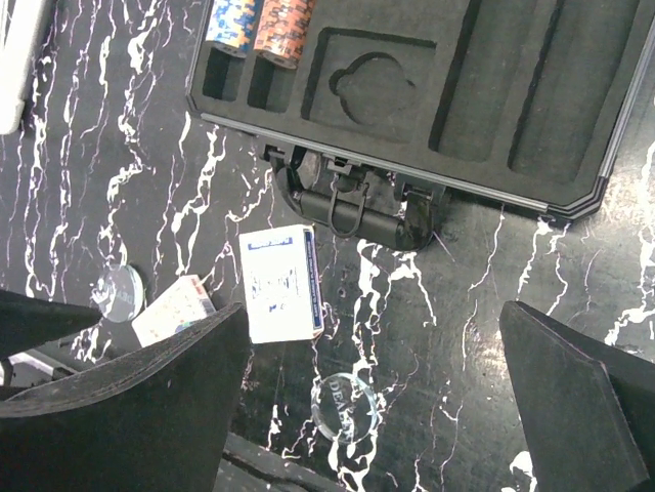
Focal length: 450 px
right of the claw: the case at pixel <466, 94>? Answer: yes
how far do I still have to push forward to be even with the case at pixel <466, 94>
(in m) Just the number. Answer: 0.184
